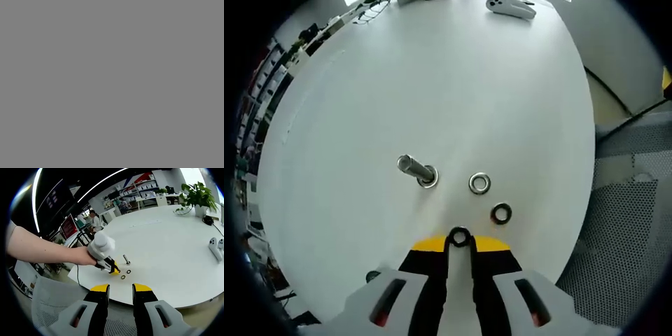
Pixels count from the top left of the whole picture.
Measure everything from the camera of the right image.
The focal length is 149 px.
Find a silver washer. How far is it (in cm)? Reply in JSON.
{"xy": [479, 183], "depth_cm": 13.3}
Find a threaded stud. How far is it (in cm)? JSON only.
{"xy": [414, 169], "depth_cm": 8.7}
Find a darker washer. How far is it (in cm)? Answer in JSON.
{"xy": [500, 213], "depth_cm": 12.7}
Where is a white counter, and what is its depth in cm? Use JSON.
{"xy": [434, 84], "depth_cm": 15.6}
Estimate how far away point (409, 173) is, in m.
0.09
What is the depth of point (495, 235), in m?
0.12
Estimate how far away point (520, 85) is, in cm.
15.3
